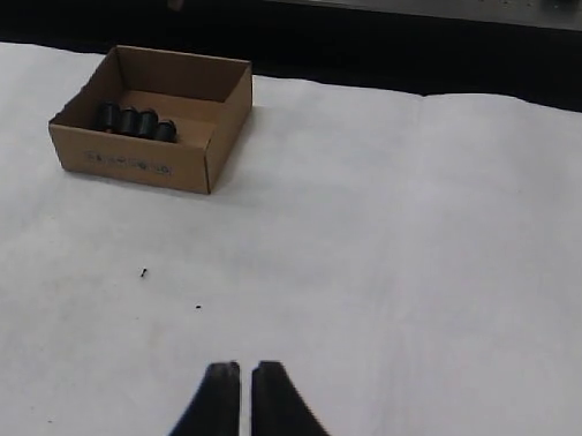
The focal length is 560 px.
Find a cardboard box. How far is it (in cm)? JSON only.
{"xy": [202, 92], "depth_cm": 59.5}
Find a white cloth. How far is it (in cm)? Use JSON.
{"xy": [405, 247], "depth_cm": 45.7}
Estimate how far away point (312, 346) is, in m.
0.402
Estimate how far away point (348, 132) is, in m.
0.552
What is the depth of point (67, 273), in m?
0.446
